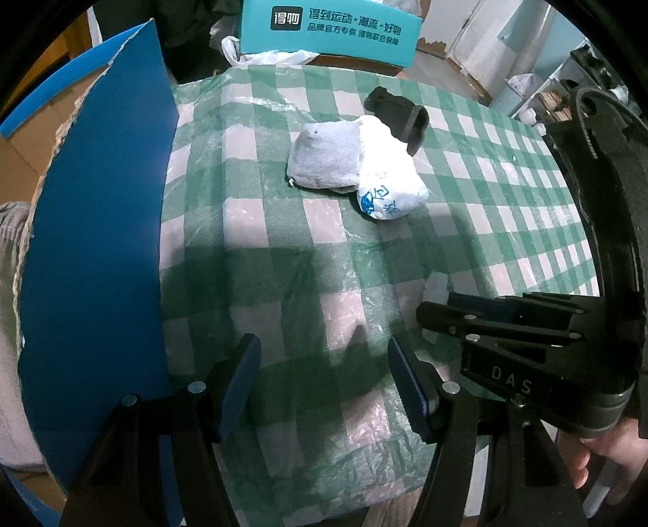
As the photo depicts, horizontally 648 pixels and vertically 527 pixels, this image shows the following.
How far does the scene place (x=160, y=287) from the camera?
0.135m

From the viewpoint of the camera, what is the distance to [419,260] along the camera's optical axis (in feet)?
0.614

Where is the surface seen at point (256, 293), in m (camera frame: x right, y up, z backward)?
(-0.037, -0.011, -0.138)

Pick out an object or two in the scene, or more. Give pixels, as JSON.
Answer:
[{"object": "teal box", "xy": [328, 30]}]

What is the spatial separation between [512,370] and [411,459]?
113mm

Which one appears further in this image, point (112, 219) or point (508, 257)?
point (508, 257)

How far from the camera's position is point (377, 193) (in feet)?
0.529

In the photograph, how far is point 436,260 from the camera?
19.2 centimetres

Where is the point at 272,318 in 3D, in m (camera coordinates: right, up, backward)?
(-0.028, -0.025, -0.137)

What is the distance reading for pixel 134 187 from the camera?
0.101 m

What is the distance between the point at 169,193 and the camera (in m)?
0.151

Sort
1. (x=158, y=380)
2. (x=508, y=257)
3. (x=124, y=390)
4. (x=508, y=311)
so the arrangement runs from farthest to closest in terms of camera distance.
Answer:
(x=508, y=257) → (x=508, y=311) → (x=158, y=380) → (x=124, y=390)

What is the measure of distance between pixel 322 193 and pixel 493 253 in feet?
0.605

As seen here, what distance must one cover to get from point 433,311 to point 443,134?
0.736ft

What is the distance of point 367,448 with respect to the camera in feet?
0.422

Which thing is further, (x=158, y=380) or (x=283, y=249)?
(x=283, y=249)

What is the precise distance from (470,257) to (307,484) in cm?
22.7

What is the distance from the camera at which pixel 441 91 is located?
0.240 m
